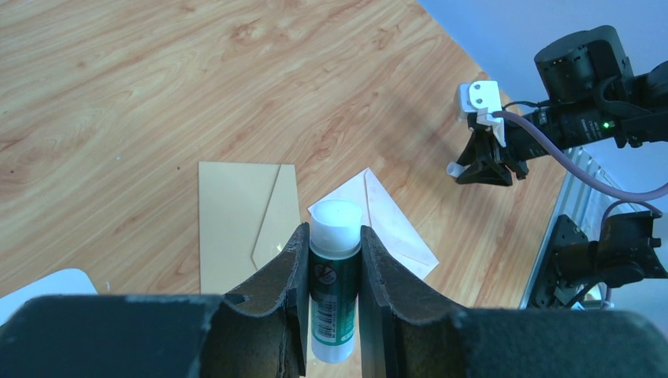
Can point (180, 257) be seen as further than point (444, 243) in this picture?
No

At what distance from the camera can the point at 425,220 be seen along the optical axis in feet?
1.576

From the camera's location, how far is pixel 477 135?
0.441 metres

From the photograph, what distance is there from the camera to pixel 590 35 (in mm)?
333

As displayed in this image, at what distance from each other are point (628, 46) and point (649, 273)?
1.296ft

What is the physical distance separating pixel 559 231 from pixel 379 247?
59.7cm

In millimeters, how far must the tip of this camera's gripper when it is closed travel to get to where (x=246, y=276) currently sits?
237

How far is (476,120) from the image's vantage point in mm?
381

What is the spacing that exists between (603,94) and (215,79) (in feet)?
1.415

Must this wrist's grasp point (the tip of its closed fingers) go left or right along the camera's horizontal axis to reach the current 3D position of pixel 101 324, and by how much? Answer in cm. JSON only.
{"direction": "left", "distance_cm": 2.1}

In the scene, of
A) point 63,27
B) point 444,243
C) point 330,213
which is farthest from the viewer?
point 444,243

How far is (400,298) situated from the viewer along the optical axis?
7.6cm

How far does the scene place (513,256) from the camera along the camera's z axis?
0.529 metres

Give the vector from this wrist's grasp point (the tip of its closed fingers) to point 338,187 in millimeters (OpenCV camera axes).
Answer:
(-1, -23, 287)

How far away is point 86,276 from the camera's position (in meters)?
0.298

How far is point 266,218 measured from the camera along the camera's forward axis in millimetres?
384

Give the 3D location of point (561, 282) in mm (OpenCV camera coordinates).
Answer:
(349, 142, 533)

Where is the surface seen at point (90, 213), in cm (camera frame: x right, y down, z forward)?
(-23.4, 2.0, 31.6)

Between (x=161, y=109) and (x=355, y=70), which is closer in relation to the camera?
(x=161, y=109)

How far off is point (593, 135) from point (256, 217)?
0.382 meters

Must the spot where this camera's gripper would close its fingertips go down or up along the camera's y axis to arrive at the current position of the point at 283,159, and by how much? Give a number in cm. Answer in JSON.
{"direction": "up", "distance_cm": 5.8}

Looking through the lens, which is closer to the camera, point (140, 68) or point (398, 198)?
point (140, 68)

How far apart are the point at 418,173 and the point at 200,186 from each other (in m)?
0.301

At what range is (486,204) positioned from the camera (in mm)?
543

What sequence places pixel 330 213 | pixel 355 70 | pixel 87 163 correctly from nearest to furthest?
pixel 330 213, pixel 87 163, pixel 355 70

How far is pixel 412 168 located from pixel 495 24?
400 mm

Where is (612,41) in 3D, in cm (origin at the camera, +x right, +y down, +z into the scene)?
(26.3, -14.6, 32.5)
